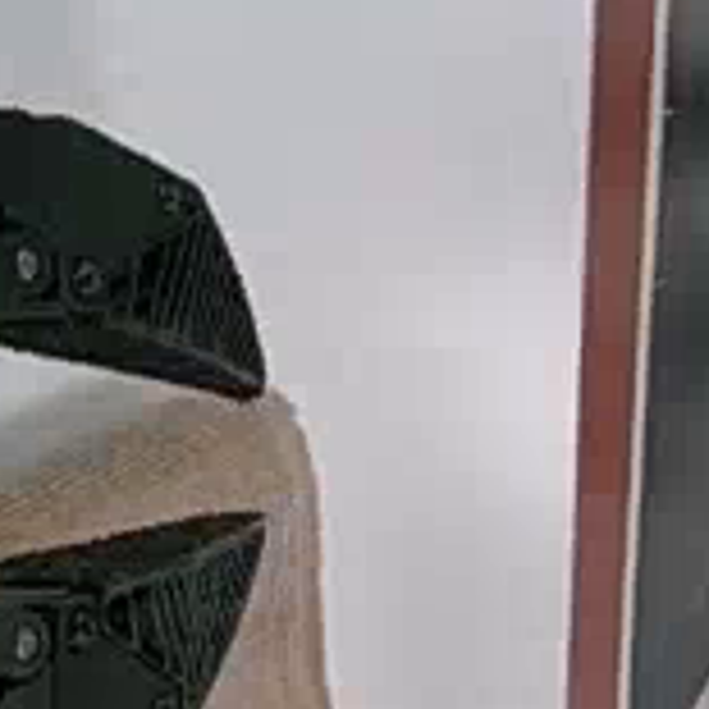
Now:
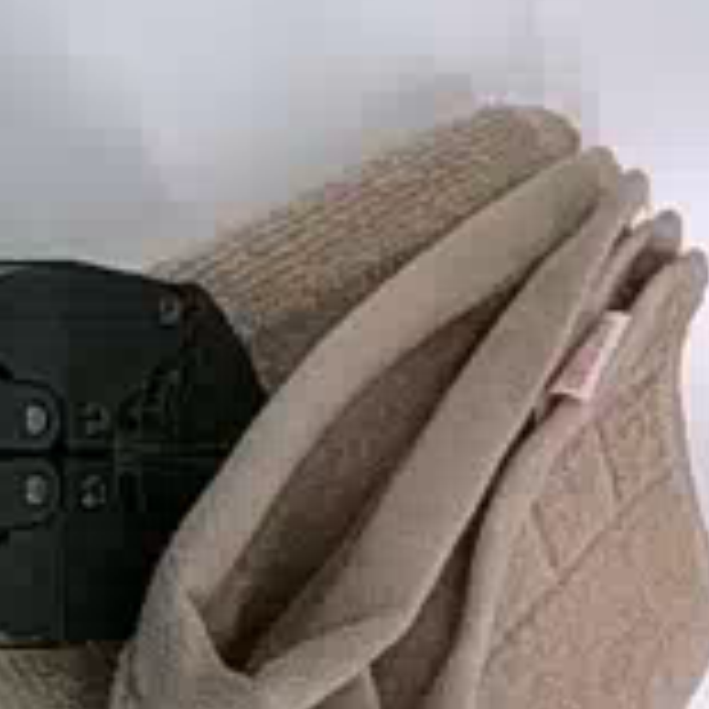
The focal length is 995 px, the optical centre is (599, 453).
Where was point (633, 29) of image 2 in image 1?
[360, 305]
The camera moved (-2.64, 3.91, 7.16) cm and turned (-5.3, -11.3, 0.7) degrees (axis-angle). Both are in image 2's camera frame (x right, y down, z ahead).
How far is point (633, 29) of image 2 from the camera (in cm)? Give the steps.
Same point in image 1: (360, 305)
Lens distortion: small
Corrected for the turn = (360, 305) rotated by (5.3, 11.3, -0.7) degrees = (556, 216)
Disparity in y = 216 − 29 = 187 px
Pixels from centre = 216 − 453 = -237 px
Depth = (focal length × move down − pixels from centre × move ahead) ÷ disparity = (995 × 3.91 − (-237) × 7.16) ÷ 187 = (3890.45 − (-1696.92)) ÷ 187 = 5587.37 ÷ 187 = 29.9 cm
